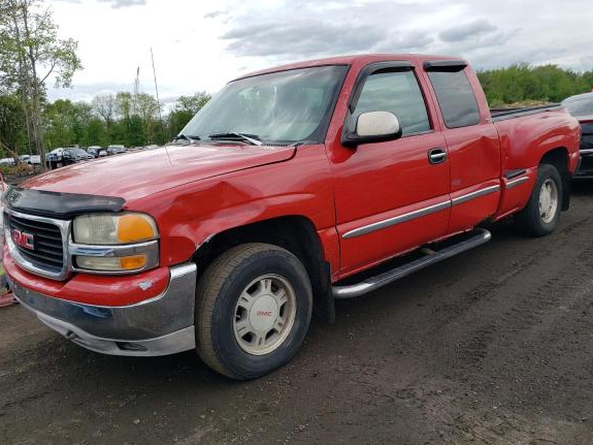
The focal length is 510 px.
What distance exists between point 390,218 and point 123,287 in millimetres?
1924

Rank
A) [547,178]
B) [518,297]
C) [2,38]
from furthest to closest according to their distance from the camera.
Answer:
[2,38], [547,178], [518,297]

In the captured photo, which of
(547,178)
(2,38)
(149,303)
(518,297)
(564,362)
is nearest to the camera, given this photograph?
(149,303)

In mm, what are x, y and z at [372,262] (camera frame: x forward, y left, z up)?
(3706, -552, -291)

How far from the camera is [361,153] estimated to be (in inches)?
135

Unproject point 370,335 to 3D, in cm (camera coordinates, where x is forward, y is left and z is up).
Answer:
(361, -52, -79)

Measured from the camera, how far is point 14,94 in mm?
32063

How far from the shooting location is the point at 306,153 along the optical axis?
3.20 m

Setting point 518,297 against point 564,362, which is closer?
point 564,362

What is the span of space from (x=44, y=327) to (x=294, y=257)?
7.60 feet

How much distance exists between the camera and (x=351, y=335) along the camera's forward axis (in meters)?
3.62

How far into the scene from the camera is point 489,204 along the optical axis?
4.67m

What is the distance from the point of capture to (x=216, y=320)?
2.75 metres

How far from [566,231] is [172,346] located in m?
5.11

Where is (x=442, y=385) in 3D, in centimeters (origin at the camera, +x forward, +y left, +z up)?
(289, -83, -92)

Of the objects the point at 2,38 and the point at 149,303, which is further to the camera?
the point at 2,38

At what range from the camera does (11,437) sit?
8.70 feet

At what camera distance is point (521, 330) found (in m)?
3.54

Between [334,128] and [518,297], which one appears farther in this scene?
[518,297]

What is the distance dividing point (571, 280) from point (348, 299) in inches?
77.5

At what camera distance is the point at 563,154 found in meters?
5.89

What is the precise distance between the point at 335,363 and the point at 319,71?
6.80 feet

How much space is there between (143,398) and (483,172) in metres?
3.30
